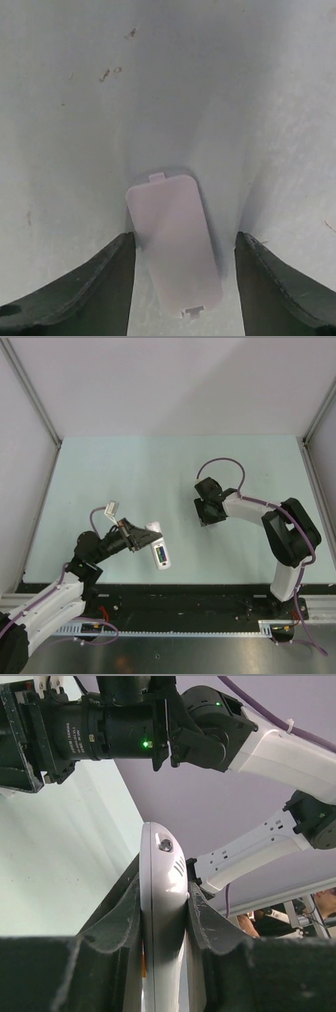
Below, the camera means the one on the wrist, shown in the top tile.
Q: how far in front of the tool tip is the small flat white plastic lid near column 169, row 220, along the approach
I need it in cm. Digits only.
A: 0.6
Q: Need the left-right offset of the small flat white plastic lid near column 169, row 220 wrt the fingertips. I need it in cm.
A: left 0.6
